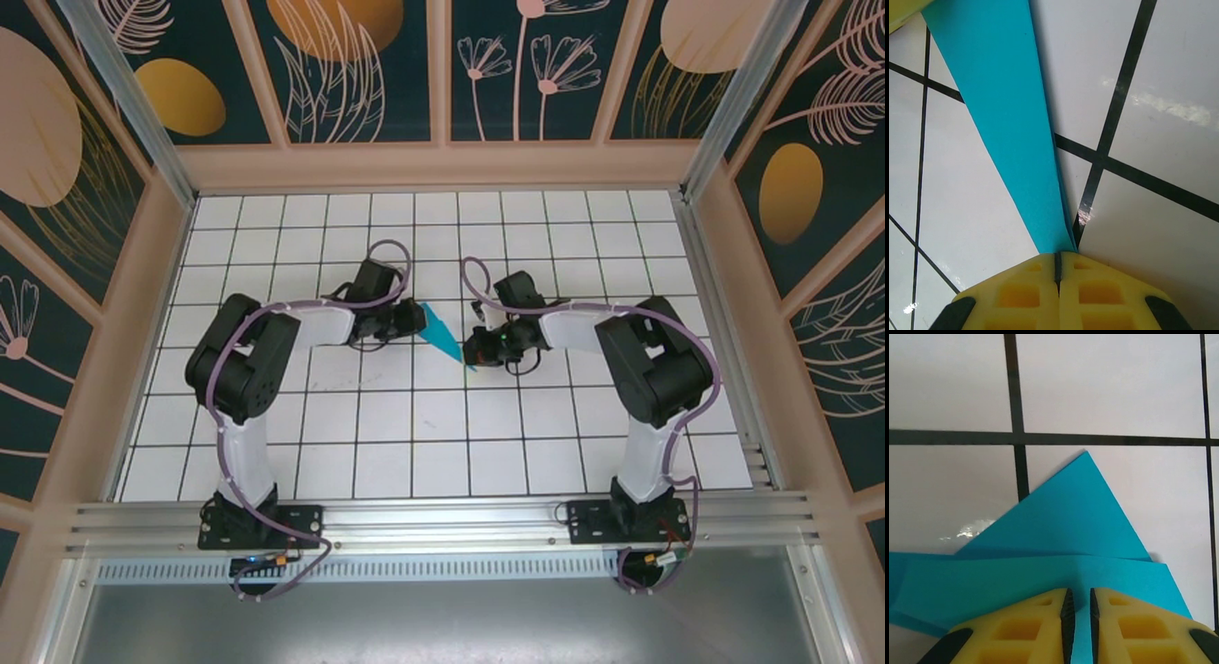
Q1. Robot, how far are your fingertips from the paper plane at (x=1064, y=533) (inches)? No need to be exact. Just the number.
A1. 1

